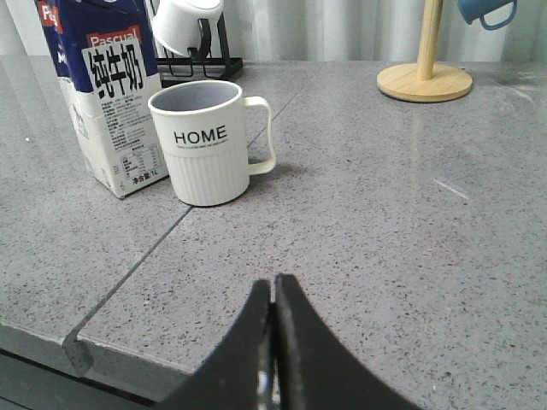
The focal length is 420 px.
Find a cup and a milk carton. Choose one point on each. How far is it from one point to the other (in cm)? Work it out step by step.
Cup: at (197, 114), depth ≈ 34.1 cm
Milk carton: at (99, 38), depth ≈ 35.0 cm
Gap in the image plane ≈ 10.3 cm
Depth gap = 35.0 - 34.1 = 0.9 cm
Total distance = √(gap in the image plane² + depth gap²) = √(10.3² + 0.9²) = 10.3 cm
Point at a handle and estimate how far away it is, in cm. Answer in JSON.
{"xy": [265, 166], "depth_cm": 41.9}
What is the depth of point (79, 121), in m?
0.403
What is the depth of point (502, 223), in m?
0.338
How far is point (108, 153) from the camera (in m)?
0.392
